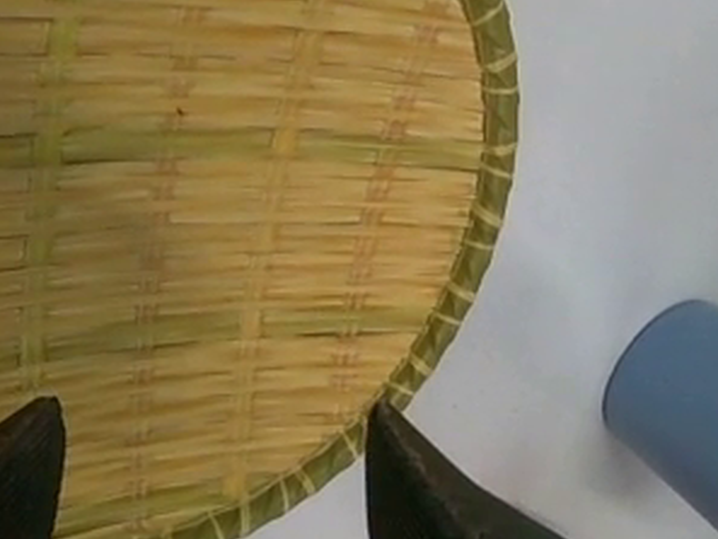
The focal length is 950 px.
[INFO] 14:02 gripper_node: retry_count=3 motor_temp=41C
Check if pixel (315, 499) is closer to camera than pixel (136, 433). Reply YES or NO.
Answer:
NO
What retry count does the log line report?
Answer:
The log line reports a retry count of 3.
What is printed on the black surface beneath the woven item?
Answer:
The surface is white, not black.
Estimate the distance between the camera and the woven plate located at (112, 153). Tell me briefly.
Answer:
Looks like 18.9 centimeters.
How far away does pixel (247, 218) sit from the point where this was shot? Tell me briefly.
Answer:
Roughly 21.6 centimeters from the viewpoint.
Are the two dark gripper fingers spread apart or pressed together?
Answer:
The two gripper fingers are spread apart.
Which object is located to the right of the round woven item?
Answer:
A blue, rounded object.
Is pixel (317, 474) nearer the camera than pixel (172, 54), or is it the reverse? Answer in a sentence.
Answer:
That's pixel (172, 54).
